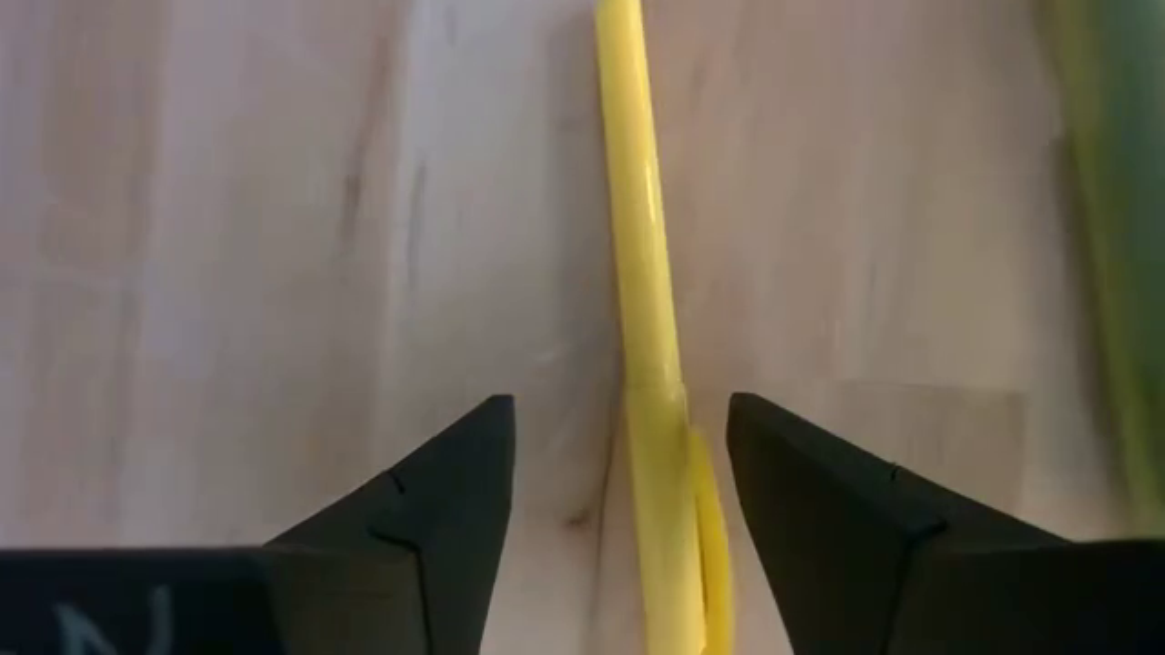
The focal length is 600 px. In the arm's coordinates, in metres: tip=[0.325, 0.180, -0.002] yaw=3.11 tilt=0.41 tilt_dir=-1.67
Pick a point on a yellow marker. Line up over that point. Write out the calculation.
Yellow marker: at (685, 570)
Going straight down, the gripper lands at: (639, 428)
Gap right in the image ≈ 0.008 m
Gap up in the image ≈ -0.026 m
Image right, in the arm's axes = (cos(yaw), sin(yaw)) = (cos(3.11), sin(3.11)) = (-1.000, 0.032)
Image up, in the arm's axes = (-sin(yaw), cos(yaw)) = (-0.032, -1.000)
Move = gap right × image right + gap up × image up = 0.008 × (-1.000, 0.032) + (-0.026) × (-0.032, -1.000) = (-0.007, 0.026) m
Target = tip + move = (0.325, 0.180) + (-0.007, 0.026) = (0.318, 0.206) m
Distance to move = √((-0.007)² + 0.026²) = 0.027 m
Lined up before moving (within 0.02 m)? 0.027 ≥ 0.02, so no
